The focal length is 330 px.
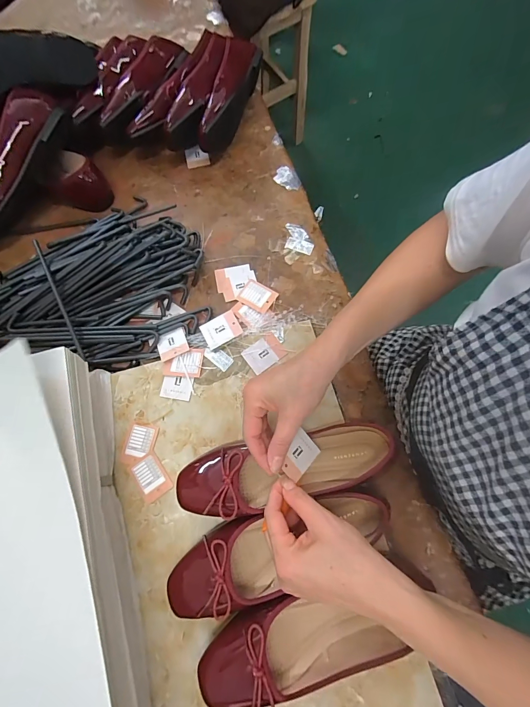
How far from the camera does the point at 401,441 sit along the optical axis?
1.333 feet

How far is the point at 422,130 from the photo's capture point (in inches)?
65.07

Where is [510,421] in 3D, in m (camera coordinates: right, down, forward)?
(0.165, 0.046, 0.221)

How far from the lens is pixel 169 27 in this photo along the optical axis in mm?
667

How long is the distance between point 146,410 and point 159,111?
1.483ft

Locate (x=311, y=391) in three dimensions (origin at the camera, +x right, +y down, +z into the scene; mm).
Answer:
(44, 36, 312)

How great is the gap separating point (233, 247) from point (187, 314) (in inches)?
5.05

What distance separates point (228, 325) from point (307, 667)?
37.4 centimetres

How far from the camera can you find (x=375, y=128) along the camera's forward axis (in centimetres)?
148.0

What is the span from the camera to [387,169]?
148.7 cm

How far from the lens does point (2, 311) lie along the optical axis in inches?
18.04

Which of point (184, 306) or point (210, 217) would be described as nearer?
point (184, 306)

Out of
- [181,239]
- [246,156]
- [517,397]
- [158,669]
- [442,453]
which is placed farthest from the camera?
[246,156]

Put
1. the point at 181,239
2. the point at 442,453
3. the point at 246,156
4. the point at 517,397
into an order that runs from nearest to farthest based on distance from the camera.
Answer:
the point at 517,397 → the point at 442,453 → the point at 181,239 → the point at 246,156

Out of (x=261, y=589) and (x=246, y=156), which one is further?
(x=246, y=156)

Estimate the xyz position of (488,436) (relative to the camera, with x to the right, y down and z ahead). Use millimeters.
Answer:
(165, 61, 243)

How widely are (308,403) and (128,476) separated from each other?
0.243 metres

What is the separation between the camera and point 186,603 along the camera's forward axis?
1.081ft

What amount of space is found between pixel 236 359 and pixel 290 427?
13.9 centimetres

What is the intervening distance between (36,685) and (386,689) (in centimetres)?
40.9

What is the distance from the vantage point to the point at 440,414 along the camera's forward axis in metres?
0.285

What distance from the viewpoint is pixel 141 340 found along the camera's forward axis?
1.450 feet

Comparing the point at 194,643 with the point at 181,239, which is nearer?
the point at 194,643
